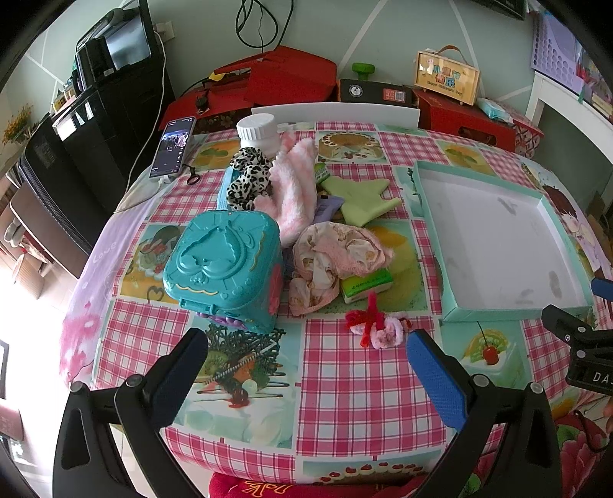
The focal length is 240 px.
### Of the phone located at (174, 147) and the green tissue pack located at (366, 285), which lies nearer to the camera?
The green tissue pack.

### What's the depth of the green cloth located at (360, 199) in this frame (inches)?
About 10.4 inches.

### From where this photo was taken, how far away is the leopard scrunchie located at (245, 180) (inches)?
About 8.9 inches.

